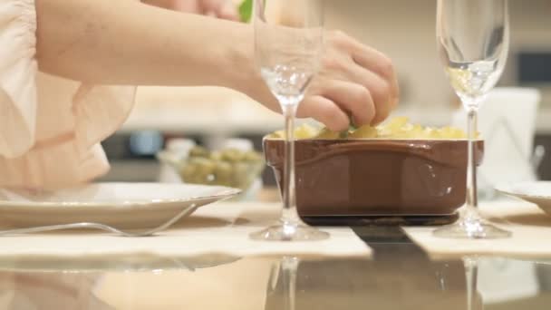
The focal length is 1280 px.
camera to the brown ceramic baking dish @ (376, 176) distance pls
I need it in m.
Roughly 1.198 m.

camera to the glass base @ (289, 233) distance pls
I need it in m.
Roughly 1.088 m.

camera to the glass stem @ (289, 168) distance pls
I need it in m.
Roughly 1.084 m.

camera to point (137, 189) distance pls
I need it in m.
Roughly 1.341 m.

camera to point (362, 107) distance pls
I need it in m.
Roughly 1.177 m.

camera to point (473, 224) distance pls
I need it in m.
Roughly 1.128 m.

